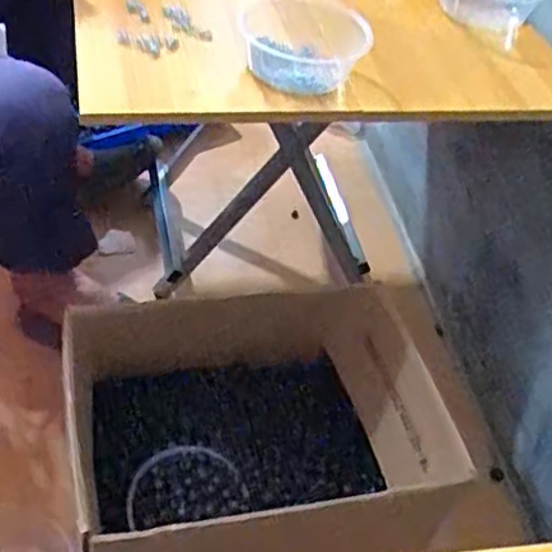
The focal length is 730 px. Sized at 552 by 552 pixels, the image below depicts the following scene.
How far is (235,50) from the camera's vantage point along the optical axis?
843 millimetres

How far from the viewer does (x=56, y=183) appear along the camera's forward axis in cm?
93.0

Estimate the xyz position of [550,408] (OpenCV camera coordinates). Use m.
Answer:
(0.369, 0.178, 1.035)

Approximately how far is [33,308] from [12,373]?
11.1 cm

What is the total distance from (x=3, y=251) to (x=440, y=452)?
64.5 centimetres

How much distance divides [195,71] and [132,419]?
0.445m

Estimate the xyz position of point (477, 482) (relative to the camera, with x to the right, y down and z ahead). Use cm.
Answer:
(30.1, 30.8, 114.9)

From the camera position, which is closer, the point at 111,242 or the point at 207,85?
the point at 207,85

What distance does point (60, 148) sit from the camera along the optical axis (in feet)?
2.856

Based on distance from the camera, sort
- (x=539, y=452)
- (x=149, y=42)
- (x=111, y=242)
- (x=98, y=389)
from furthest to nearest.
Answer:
(x=111, y=242) → (x=539, y=452) → (x=98, y=389) → (x=149, y=42)

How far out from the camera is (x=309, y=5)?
2.736 feet

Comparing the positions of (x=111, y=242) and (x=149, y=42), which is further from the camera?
(x=111, y=242)

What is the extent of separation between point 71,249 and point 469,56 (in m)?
0.610

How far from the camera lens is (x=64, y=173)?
915mm

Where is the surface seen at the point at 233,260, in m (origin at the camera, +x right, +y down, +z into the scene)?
(-0.079, -0.030, 1.356)

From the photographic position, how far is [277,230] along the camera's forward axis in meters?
1.445

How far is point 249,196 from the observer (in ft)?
3.752

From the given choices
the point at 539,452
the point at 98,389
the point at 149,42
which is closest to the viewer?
the point at 149,42

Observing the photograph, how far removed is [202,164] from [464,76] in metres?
0.594

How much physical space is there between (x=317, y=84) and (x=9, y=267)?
54.0 centimetres

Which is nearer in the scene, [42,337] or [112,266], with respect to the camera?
[42,337]

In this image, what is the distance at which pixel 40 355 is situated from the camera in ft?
3.659

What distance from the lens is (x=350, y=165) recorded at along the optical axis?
5.059 feet
